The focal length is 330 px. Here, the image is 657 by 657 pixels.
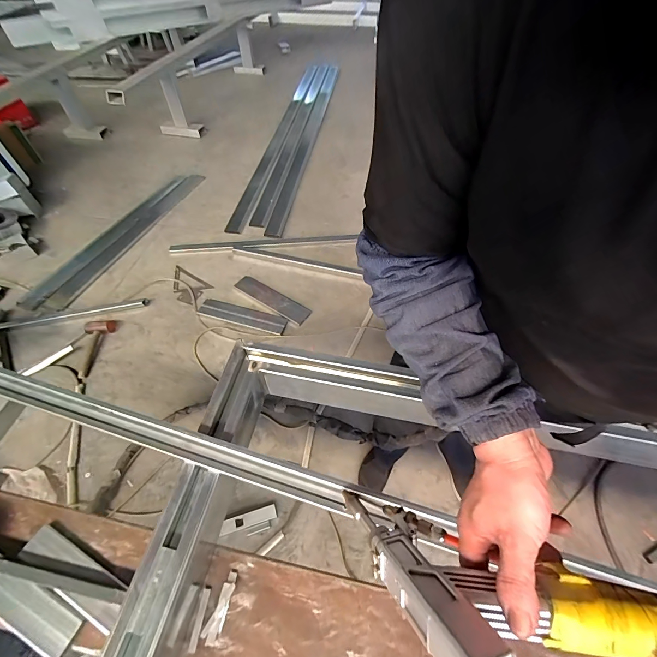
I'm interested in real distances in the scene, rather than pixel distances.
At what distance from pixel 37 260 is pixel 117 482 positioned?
1.438m

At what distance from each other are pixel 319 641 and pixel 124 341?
1.477 meters

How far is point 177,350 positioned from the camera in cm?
148.9

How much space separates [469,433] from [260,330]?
1324 mm

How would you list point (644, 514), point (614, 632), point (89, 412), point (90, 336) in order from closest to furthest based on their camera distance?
point (614, 632)
point (89, 412)
point (644, 514)
point (90, 336)

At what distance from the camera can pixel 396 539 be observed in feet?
1.064

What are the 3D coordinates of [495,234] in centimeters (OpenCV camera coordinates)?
(11.3, -6.4, 22.2)

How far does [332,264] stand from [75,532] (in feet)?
5.045

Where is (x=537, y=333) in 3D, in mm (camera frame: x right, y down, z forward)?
(187, 5, 292)

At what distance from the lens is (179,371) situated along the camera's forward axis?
1.429 meters

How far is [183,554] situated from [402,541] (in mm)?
295

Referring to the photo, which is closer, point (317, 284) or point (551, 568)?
point (551, 568)

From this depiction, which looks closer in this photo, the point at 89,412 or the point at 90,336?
the point at 89,412

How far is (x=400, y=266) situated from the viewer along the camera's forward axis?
0.332 m

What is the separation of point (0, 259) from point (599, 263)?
256.8 cm

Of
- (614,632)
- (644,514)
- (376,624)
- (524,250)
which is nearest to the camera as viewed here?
(524,250)

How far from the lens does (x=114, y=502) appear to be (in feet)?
3.661

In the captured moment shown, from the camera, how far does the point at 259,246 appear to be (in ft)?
6.134

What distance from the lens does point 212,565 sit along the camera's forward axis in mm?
492

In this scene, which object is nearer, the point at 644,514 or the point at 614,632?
the point at 614,632

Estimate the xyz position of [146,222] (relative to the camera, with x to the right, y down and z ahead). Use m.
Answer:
(-1.118, -0.649, 2.008)

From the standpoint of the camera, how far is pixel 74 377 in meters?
1.404

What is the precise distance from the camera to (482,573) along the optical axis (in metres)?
0.280
